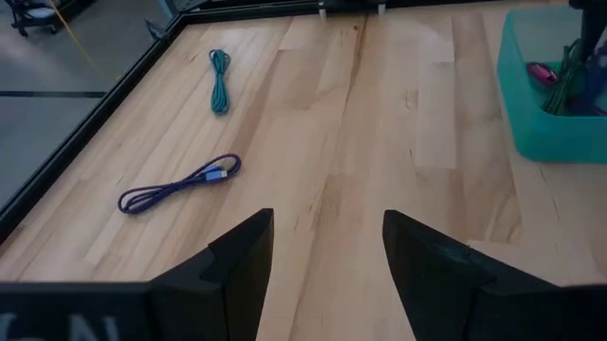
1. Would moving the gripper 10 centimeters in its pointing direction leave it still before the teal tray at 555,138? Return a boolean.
True
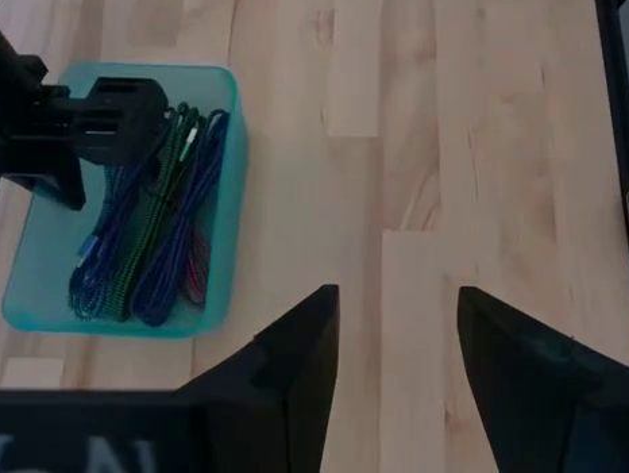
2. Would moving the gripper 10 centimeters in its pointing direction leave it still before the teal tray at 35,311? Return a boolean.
True
